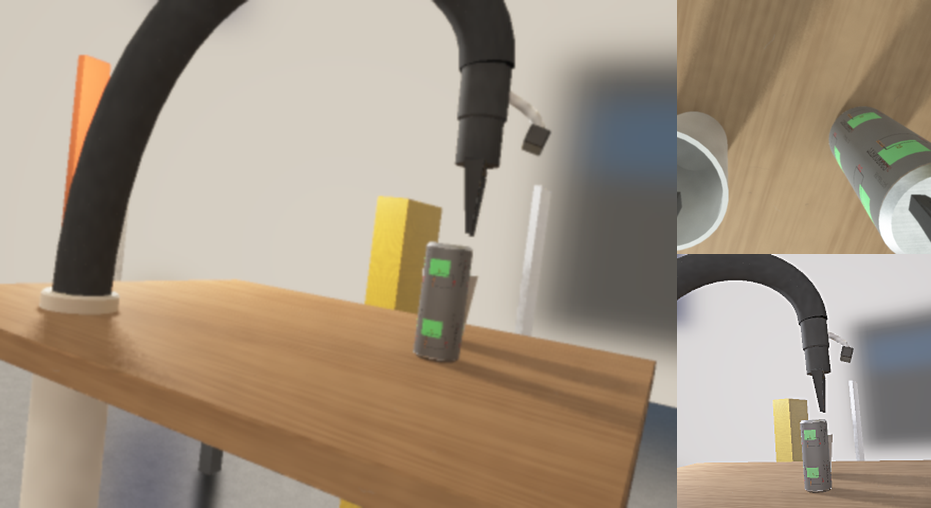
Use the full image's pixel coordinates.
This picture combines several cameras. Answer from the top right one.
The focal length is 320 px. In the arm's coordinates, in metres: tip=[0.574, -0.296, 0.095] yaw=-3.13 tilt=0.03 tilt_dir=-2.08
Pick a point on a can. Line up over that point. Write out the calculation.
Can: at (900, 172)
Spot straight below the gripper: (780, 116)
Error right in the image ~ 0.050 m
Error up in the image ~ 0.003 m
Image right, in the arm's axes = (cos(yaw), sin(yaw)) = (cos(-3.13), sin(-3.13)) = (-1.000, -0.012)
Image up, in the arm's axes = (-sin(yaw), cos(yaw)) = (0.012, -1.000)
Move = error right * image right + error up * image up = 0.050 * (-1.000, -0.012) + 0.003 * (0.012, -1.000) = (-0.050, -0.004) m
Target = tip + move = (0.574, -0.296) + (-0.050, -0.004) = (0.524, -0.300) m
Distance to move = sqrt((-0.050)**2 + (-0.004)**2) = 0.050 m
Already lined up (within 0.02 m)? 0.050 >= 0.02, so no
